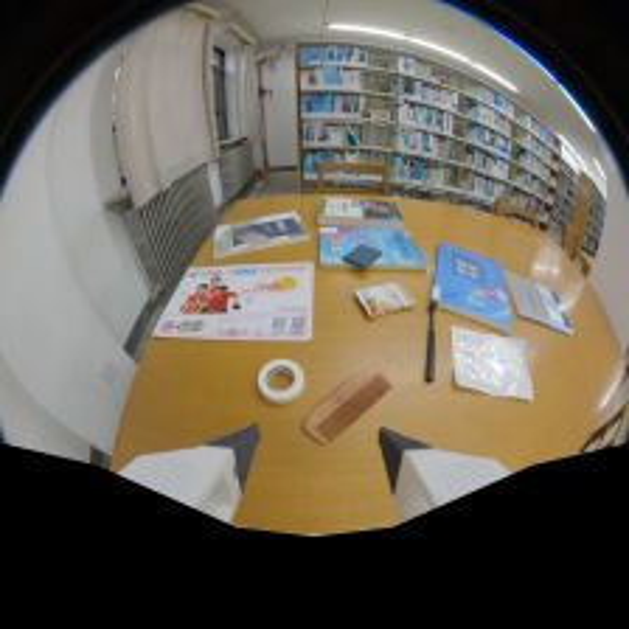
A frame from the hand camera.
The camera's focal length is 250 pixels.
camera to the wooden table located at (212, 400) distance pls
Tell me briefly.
Roughly 33 cm from the viewpoint.
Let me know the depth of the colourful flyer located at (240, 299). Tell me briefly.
The colourful flyer located at (240, 299) sits about 48 cm away.
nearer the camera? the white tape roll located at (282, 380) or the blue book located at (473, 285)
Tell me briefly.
The white tape roll is nearer.
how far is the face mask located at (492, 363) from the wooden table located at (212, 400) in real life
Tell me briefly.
It comes to 47 cm.
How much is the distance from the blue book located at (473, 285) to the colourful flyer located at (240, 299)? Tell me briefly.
Looks like 52 cm.
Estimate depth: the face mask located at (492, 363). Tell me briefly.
About 34 cm from the camera.
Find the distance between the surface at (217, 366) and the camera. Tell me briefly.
Approximately 37 cm.
